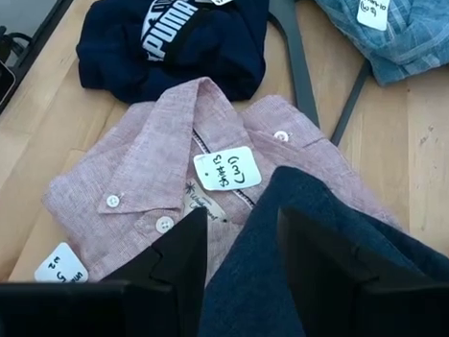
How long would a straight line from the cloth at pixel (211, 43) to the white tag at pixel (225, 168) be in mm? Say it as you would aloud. One hundred fifty millimetres.
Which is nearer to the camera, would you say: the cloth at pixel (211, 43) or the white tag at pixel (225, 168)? The white tag.
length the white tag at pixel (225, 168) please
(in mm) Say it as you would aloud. Forty-eight millimetres.
